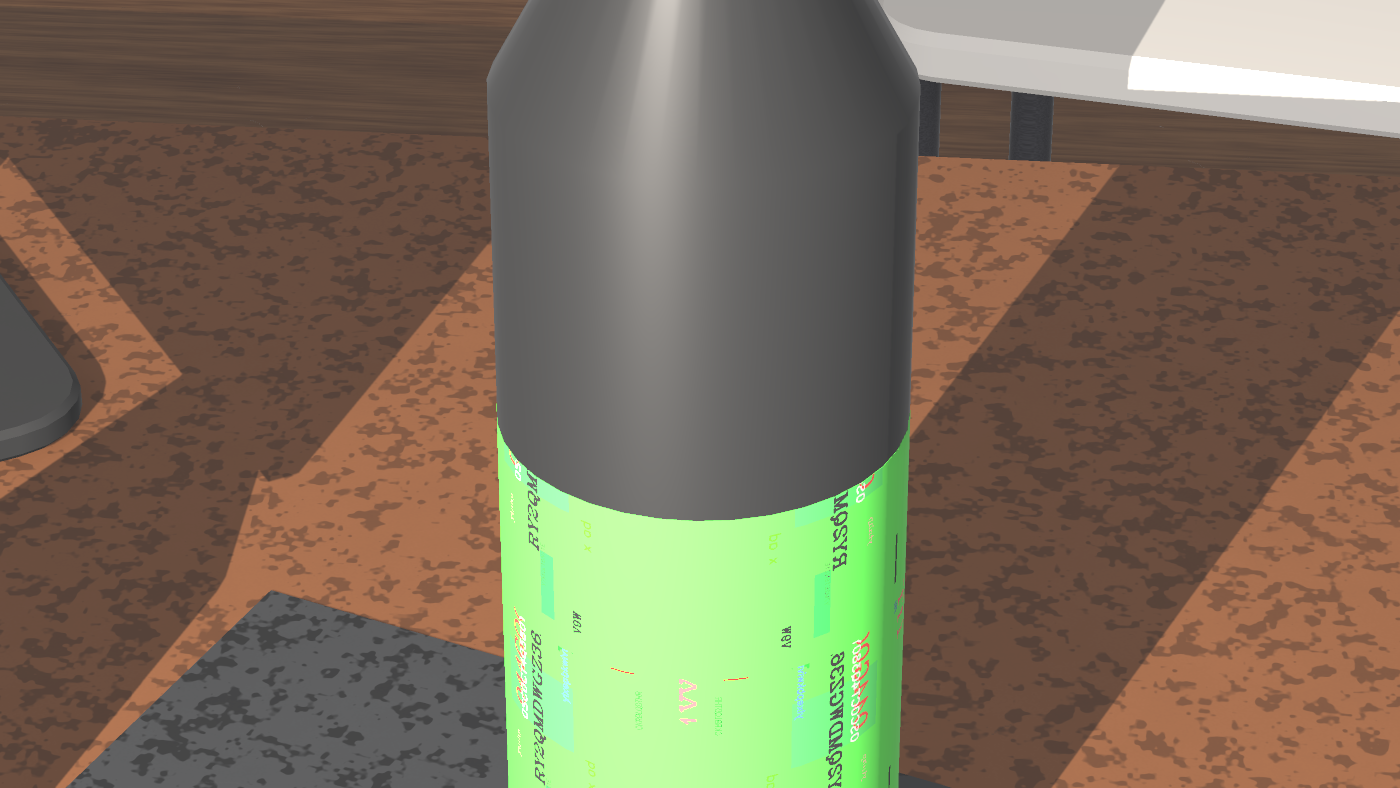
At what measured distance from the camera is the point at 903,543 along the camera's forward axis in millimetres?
843

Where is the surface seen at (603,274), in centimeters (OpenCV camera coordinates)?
(-1.9, -2.4, 77.5)

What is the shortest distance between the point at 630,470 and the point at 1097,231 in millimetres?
454

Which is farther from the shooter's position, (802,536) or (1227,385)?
(1227,385)

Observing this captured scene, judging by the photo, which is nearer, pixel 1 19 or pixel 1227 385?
pixel 1227 385

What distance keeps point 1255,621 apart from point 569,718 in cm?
26.9

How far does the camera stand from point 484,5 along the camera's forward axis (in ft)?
10.549

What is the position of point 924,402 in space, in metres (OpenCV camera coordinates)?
(0.065, 0.002, 1.136)

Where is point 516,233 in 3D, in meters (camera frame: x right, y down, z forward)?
(-0.037, -0.032, 0.789)

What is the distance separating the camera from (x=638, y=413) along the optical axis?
788mm

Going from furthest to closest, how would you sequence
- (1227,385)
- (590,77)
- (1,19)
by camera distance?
(1,19) > (1227,385) > (590,77)

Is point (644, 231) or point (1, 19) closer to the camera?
point (644, 231)

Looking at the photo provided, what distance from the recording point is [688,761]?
0.831 meters

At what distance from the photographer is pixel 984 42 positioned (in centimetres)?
212.6

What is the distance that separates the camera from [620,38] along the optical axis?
76.1cm

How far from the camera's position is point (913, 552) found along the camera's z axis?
3.508ft

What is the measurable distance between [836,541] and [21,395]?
1.247 ft

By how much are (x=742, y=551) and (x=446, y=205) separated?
45.2 cm

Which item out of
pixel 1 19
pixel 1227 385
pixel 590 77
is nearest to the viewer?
pixel 590 77

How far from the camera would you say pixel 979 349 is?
1.162 metres

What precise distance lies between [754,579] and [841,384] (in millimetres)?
46

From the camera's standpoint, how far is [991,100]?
307.0cm

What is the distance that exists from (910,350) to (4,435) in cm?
37.1
